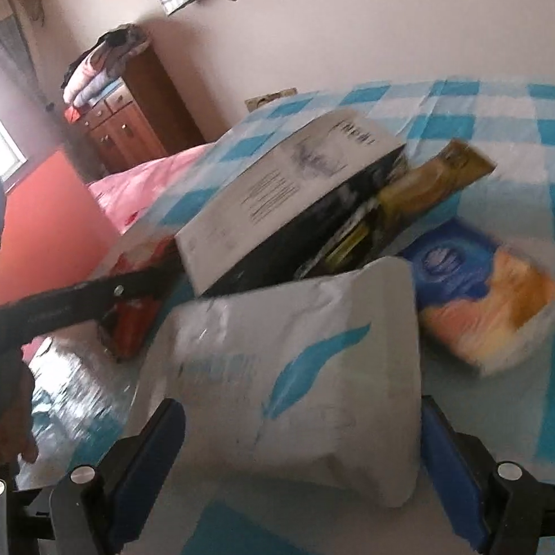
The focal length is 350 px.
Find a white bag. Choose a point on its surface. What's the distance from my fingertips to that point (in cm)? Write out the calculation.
Where the fingertips would meet: at (304, 407), depth ≈ 12.9 cm
White bag: at (296, 380), depth ≈ 12.6 cm
Ahead = object depth − fingertip depth = 12.6 − 12.9 = -0.3 cm
Right of the fingertips ≈ -0.3 cm
Down from the fingertips ≈ -1.1 cm
Total distance = √(ahead² + right² + down²) = √((-0.3)² + (-0.3)² + (-1.1)²) = 1.2 cm
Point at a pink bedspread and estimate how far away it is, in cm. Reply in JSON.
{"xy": [124, 194], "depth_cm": 82.8}
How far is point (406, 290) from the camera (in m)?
0.123
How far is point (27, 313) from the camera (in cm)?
13.4
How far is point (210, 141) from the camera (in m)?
2.021
